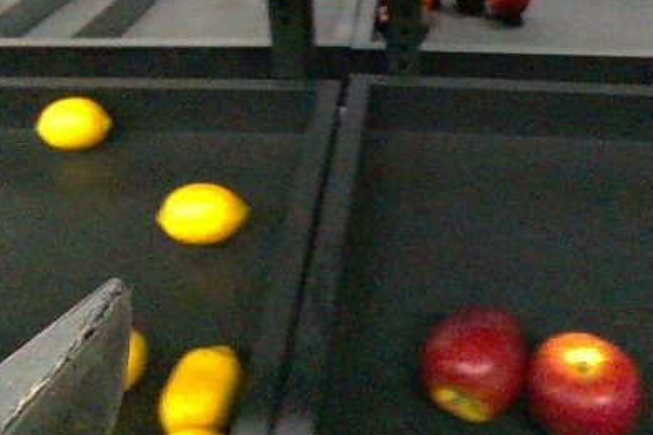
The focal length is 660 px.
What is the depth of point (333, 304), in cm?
56.3
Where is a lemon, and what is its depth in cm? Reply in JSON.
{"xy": [201, 211], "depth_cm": 69.5}
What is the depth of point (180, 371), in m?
0.533
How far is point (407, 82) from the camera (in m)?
0.857
